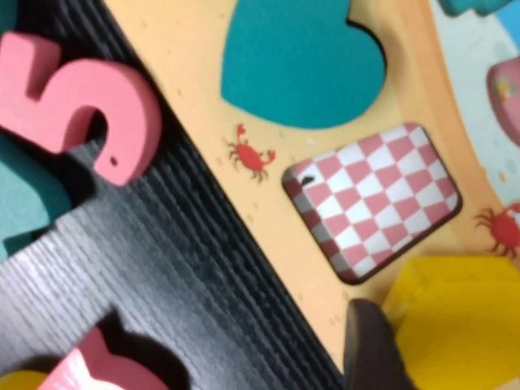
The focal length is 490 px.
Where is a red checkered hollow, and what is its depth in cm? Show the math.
Position in the image: (374, 200)
Edges: (312, 232), (438, 156)
Size in pixels = sqrt((438 - 312)**2 + (232 - 156)**2) = 147 px
Physical size ~ 3.4 cm
Depth = focal length * physical size / size in pixels = 490 * 3.4 / 147 = 11.3 cm
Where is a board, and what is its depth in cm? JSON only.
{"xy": [203, 138], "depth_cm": 11.5}
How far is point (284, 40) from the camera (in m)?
0.099
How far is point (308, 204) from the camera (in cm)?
11.9
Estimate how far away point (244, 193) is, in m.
0.118
